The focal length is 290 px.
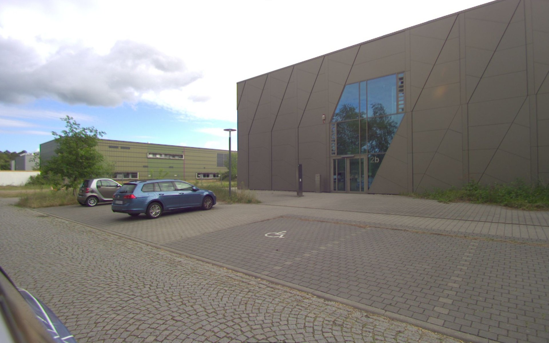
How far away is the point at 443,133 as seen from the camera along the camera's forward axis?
52.2 feet

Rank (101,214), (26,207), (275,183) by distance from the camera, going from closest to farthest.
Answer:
(101,214) < (26,207) < (275,183)

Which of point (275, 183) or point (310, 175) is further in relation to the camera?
point (275, 183)

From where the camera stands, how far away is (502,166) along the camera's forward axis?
46.7 feet

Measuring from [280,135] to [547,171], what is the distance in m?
16.1

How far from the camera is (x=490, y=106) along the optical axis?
14616mm

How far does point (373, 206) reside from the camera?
12.6 m

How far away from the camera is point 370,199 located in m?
15.2

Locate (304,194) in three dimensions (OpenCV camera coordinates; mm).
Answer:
(2341, 1615, 19693)

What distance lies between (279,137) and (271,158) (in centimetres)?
188

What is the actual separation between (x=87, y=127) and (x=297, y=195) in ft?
47.4

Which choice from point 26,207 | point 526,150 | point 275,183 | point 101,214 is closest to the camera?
point 101,214

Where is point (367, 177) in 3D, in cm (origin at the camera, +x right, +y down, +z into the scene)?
(637, 42, 1862)

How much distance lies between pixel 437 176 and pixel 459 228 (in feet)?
31.4

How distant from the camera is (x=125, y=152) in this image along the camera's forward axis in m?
70.9

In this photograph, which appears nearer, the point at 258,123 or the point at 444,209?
the point at 444,209

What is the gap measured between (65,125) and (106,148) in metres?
55.8

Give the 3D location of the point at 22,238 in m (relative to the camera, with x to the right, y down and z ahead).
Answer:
(-6.41, 1.72, 7.38)

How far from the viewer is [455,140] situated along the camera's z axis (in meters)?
15.5

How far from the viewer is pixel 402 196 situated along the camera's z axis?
16112mm

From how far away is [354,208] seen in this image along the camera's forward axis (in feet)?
39.5

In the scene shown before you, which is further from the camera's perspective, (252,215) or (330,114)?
(330,114)

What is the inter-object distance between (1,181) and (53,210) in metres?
41.1
